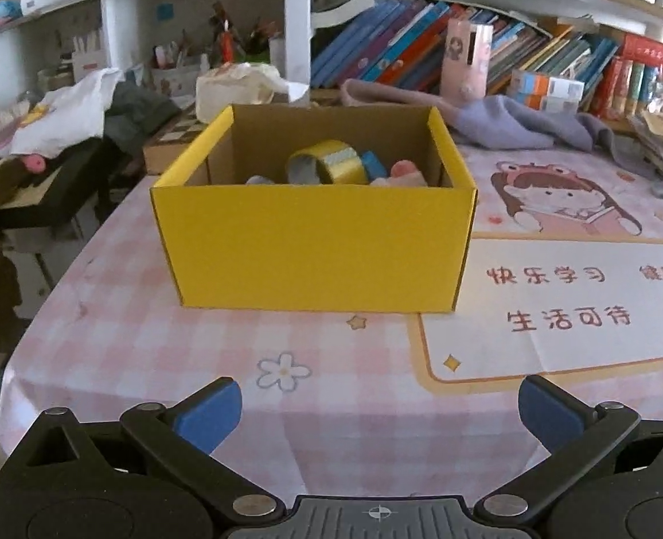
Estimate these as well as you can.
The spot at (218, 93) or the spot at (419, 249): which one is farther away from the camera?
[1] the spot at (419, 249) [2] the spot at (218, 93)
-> 2
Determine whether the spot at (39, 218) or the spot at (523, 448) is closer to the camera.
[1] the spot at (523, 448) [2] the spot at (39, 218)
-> 1
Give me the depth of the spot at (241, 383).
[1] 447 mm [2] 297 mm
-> 2
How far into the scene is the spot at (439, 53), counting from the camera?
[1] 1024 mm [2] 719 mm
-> 2
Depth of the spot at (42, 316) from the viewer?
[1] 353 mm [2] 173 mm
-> 1
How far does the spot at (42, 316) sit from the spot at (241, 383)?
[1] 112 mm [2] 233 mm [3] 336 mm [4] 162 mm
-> 2
